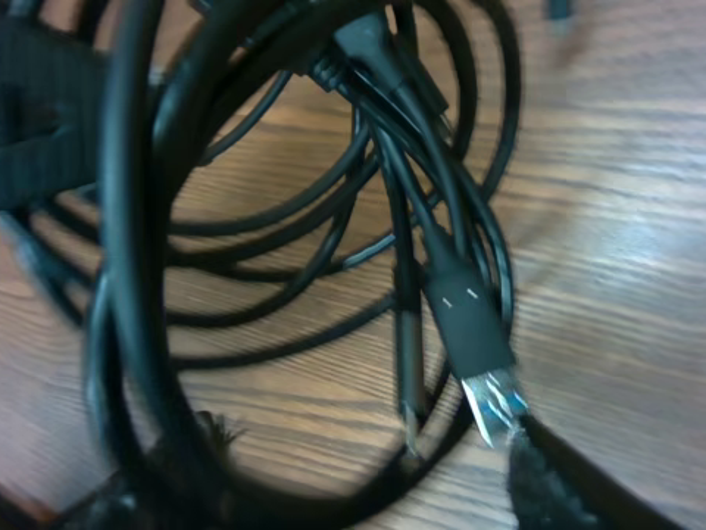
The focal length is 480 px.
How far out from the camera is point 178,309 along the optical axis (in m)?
0.350

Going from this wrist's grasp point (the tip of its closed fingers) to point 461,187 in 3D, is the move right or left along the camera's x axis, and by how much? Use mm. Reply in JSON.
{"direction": "right", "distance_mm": 23}

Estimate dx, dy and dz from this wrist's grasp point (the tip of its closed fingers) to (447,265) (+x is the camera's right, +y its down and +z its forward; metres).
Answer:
(0.019, -0.034, 0.020)

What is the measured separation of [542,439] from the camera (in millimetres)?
79

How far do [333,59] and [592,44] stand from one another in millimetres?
161

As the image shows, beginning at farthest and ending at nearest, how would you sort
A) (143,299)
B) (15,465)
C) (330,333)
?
(15,465) > (330,333) > (143,299)

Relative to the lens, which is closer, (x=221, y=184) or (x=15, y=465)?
(x=221, y=184)

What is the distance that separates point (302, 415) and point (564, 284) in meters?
0.169

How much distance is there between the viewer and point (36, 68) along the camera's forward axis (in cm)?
7.9

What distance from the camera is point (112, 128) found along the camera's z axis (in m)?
0.070

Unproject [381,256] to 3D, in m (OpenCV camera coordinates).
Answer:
(0.016, -0.005, 0.266)

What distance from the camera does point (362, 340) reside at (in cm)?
27.0

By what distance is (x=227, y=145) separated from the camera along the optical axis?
12.96 inches

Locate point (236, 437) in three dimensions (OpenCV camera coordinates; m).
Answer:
(-0.076, 0.114, 0.317)

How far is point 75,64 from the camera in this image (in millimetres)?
81

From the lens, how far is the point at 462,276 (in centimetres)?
11.3

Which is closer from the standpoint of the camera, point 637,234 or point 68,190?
point 68,190

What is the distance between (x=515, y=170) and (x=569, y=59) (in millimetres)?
56

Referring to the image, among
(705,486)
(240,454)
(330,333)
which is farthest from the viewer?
(240,454)

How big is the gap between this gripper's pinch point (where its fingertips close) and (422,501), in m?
0.180

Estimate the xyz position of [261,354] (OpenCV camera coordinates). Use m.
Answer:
(-0.058, 0.057, 0.309)

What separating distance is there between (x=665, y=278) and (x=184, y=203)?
0.303 meters

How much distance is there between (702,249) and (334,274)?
0.591 ft

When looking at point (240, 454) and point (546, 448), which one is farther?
point (240, 454)

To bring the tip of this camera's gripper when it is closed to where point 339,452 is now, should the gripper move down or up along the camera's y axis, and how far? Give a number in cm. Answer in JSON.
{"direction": "down", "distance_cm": 7.4}

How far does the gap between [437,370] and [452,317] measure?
0.456 ft

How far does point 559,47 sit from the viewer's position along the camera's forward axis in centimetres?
22.0
